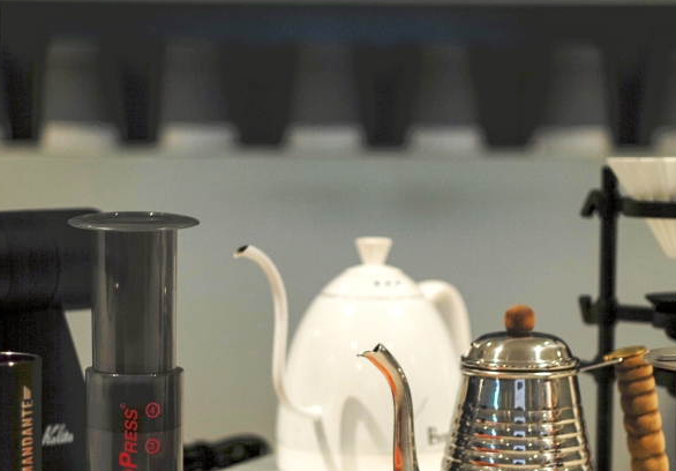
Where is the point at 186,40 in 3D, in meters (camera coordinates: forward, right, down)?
(1.65, -0.19, -0.25)

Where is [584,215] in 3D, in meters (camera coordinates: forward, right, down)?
(1.31, 0.25, -0.02)

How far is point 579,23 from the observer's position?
1.70 meters

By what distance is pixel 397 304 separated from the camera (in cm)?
129

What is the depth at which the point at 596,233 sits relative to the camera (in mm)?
1723

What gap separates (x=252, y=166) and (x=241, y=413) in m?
0.34

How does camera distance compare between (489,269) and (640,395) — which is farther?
(489,269)

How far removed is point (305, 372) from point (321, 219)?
0.47 meters

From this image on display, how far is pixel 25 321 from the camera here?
124 centimetres

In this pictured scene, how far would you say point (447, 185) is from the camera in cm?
172

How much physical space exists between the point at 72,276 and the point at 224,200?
0.49 m

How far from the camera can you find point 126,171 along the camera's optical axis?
5.56 ft

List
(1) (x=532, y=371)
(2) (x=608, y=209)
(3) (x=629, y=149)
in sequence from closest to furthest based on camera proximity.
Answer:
1. (1) (x=532, y=371)
2. (2) (x=608, y=209)
3. (3) (x=629, y=149)

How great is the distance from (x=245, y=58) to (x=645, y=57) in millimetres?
525

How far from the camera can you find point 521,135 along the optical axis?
1.71 meters

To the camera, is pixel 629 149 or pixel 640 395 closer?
pixel 640 395

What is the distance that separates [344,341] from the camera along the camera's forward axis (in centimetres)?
126

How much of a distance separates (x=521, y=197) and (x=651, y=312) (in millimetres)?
467

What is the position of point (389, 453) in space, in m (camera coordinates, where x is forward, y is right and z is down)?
(1.24, 0.05, 0.21)

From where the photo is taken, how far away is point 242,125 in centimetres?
171

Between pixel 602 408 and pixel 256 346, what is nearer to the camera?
pixel 602 408

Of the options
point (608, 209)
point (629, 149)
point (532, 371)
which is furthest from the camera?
point (629, 149)

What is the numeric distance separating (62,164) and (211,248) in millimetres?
224
